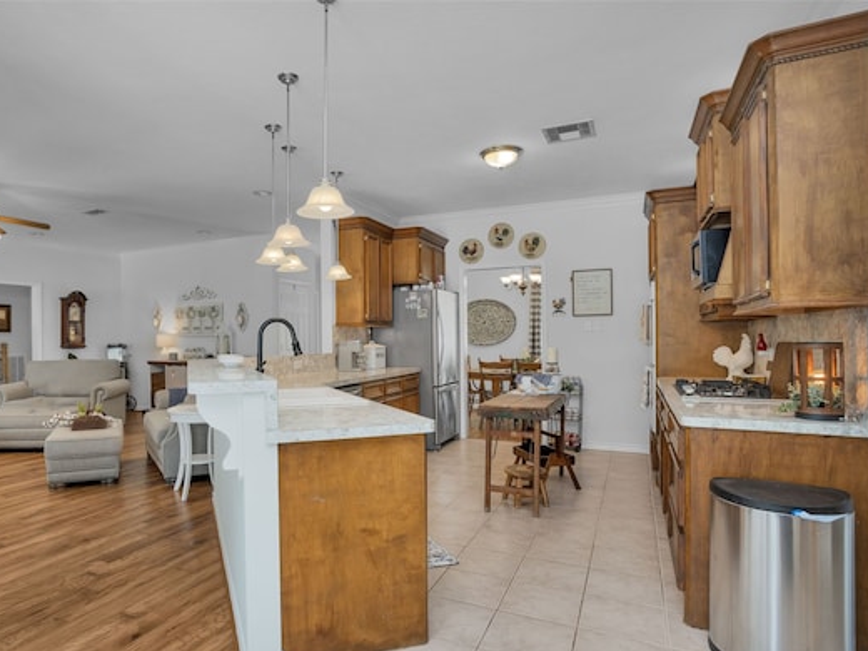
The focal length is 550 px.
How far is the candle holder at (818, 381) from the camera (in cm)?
208.6
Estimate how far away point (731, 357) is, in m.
3.605
